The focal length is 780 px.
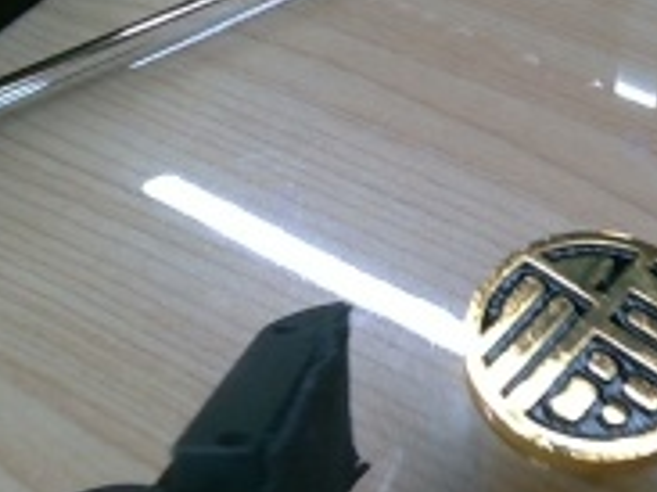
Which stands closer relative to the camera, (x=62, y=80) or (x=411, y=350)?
(x=411, y=350)

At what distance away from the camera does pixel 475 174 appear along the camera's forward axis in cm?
14.9

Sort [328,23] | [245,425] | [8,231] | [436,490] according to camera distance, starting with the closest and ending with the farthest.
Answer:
1. [245,425]
2. [436,490]
3. [8,231]
4. [328,23]

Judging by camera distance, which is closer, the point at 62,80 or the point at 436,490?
the point at 436,490

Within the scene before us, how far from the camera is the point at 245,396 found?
0.075 meters

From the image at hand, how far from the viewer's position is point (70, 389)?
138 millimetres

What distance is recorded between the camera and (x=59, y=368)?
141 mm

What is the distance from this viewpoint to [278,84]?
0.568 feet

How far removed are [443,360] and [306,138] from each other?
0.058 meters

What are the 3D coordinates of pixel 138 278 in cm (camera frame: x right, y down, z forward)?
(-3.3, 0.6, 14.9)

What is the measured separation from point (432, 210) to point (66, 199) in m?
0.071

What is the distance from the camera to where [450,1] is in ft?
0.590

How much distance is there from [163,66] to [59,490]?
0.310 ft

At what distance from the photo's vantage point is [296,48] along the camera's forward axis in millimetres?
179

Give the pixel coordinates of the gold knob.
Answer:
(594, 350)

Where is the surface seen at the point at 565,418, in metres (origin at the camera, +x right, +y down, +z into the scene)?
(0.030, 0.022, 0.094)

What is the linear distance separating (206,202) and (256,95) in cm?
2.9

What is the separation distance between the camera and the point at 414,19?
17.8cm
